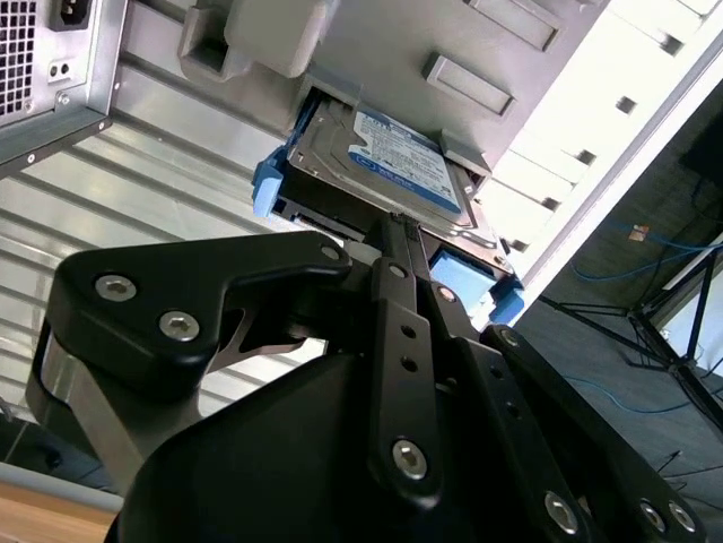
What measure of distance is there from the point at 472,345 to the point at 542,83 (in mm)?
241

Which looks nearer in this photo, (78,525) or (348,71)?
(348,71)

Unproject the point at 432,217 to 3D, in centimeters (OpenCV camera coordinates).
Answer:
(3.0, -2.1, 18.5)

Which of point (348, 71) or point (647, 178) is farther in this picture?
point (647, 178)

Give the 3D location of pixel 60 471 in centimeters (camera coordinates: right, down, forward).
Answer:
(-125.6, 84.6, 185.1)

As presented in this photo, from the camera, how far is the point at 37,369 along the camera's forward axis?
0.083 meters

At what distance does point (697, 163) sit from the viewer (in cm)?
110.8

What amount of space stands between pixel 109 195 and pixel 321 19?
26.4 cm

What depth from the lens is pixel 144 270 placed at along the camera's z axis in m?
0.081

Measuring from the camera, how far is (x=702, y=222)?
3.903ft

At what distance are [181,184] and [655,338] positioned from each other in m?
1.198

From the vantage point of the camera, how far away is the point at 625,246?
4.096ft

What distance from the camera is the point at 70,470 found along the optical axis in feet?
6.094

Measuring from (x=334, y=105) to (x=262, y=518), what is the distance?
228mm

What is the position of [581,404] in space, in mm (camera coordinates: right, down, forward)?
(51, 31, 102)

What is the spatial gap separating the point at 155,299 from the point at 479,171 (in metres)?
0.236

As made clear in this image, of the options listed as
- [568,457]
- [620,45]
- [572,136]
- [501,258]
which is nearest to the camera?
[568,457]

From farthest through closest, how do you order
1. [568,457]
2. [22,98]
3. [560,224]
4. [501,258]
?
[560,224] → [22,98] → [501,258] → [568,457]

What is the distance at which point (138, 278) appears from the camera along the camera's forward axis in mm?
79

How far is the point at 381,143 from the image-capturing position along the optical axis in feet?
0.765

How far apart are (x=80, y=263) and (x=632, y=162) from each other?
344 millimetres

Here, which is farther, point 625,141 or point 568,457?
point 625,141

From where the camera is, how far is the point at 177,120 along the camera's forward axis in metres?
0.308
